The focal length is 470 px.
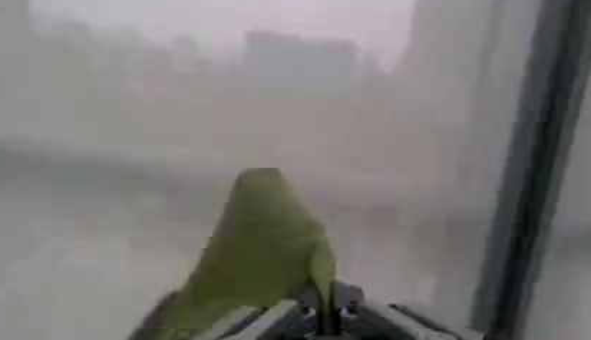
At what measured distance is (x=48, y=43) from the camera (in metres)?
0.775

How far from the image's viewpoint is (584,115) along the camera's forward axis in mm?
736

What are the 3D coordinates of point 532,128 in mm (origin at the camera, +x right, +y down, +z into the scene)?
(379, -66, 749)

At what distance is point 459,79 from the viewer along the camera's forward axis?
738 millimetres

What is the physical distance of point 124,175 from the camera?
0.817 metres

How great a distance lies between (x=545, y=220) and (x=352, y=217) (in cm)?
31.9

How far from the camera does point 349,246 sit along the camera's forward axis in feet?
2.662

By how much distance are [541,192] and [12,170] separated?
90.2 cm

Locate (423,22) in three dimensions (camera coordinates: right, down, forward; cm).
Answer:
(19.6, -22.5, 72.1)

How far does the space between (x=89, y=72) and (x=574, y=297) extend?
0.903 meters

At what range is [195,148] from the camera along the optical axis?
796 mm

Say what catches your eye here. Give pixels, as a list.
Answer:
- shirt [261,238]

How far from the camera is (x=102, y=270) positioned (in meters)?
0.848

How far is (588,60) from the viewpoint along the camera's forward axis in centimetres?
71.4

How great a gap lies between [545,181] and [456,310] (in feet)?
0.885
